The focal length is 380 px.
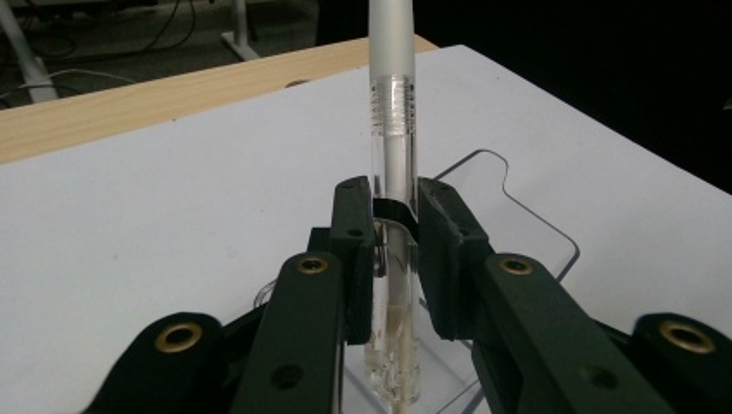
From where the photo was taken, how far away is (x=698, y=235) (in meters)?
0.32

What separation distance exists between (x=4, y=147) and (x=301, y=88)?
23.6 centimetres

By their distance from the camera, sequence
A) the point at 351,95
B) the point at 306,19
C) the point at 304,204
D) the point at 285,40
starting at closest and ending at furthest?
the point at 304,204 → the point at 351,95 → the point at 285,40 → the point at 306,19

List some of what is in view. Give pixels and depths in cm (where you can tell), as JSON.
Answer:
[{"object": "box", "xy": [518, 216]}, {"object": "pen", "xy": [392, 216], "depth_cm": 10.4}]

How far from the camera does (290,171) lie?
0.29 meters

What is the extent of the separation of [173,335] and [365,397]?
15.0 cm

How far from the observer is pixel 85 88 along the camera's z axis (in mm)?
1271

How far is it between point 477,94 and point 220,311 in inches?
13.94

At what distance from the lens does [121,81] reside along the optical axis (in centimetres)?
132.3

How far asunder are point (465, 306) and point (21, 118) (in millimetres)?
386

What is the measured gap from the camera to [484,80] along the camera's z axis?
1.488ft

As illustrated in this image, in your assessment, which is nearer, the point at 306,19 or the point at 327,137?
the point at 327,137

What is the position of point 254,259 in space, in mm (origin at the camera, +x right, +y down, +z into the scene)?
(-69, 32, 232)

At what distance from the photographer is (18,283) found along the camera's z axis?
19.8 cm

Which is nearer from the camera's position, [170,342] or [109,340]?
[170,342]

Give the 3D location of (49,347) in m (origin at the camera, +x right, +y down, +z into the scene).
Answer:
(-0.154, 0.068, 0.180)

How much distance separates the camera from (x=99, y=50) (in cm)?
142.3

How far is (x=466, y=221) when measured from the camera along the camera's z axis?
0.295ft
